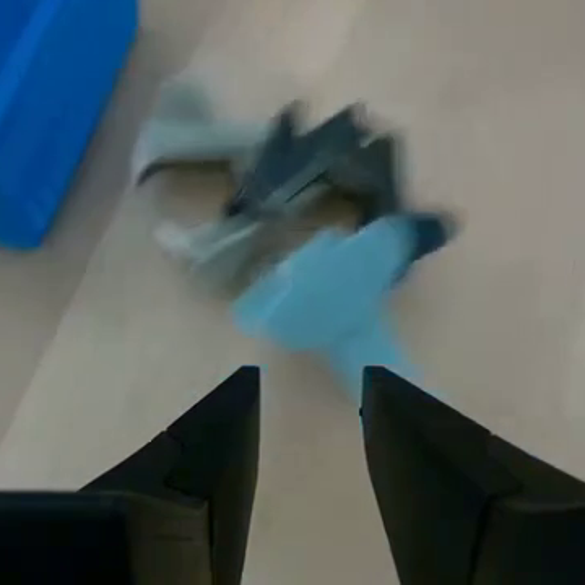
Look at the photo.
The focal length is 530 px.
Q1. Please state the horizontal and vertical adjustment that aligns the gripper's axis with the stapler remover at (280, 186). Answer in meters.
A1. left 0.005 meters, up 0.037 meters

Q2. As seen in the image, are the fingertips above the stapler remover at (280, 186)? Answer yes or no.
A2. no

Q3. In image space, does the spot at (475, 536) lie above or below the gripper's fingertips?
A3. below

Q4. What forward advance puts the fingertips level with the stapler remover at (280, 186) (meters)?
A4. roughly 0.036 meters

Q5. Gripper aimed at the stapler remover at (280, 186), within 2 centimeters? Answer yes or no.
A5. no

